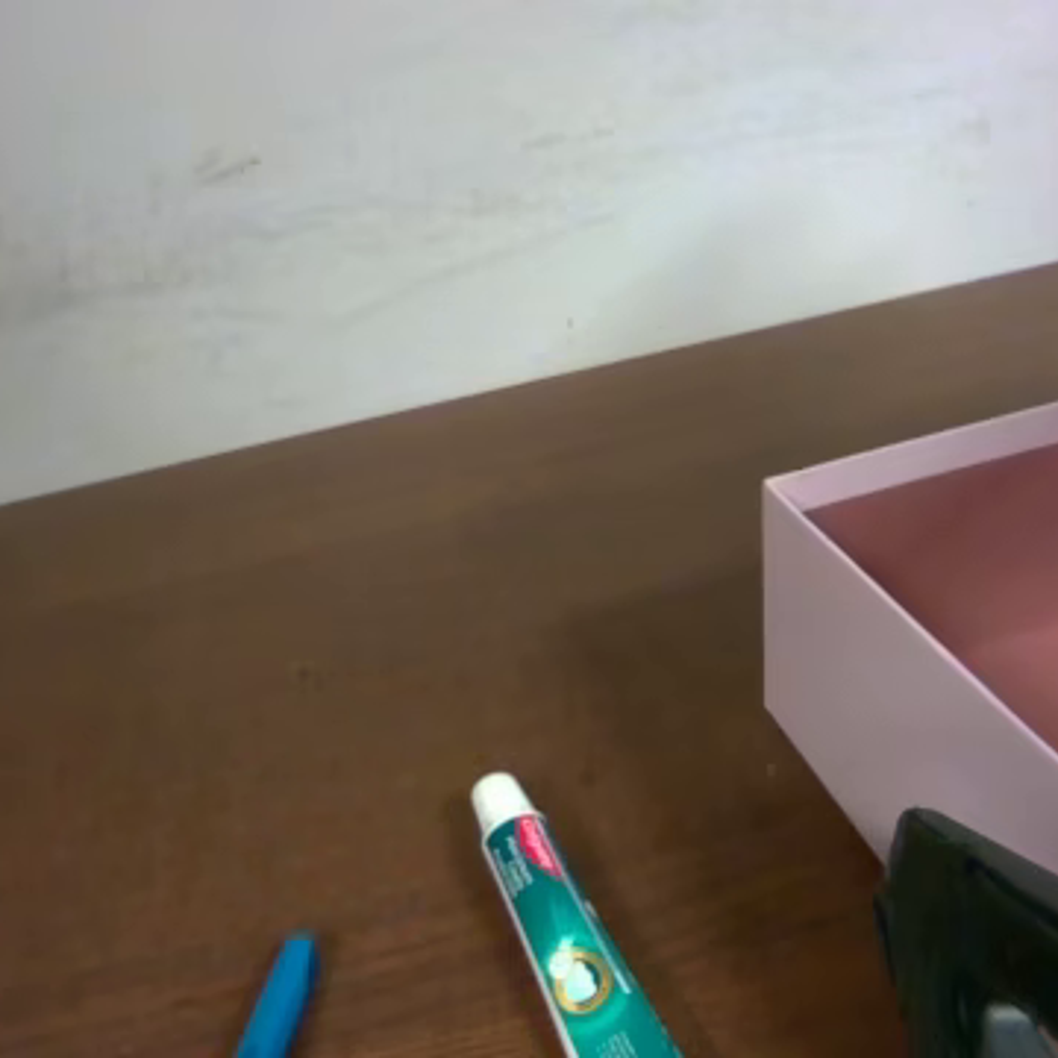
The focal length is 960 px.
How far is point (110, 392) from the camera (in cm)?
58.2
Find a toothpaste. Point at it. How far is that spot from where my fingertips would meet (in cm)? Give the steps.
Where the fingertips would meet: pixel (419, 869), depth: about 9.5 cm
Toothpaste: pixel (565, 959), depth: about 24.7 cm
Ahead = object depth - fingertip depth = 24.7 - 9.5 = 15.2 cm
Right of the fingertips: about 3.6 cm
Down from the fingertips: about 7.7 cm
Total distance = sqrt(ahead^2 + right^2 + down^2) = sqrt(15.2^2 + 3.6^2 + 7.7^2) = 17.4 cm
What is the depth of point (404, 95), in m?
0.522
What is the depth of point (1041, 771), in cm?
19.2
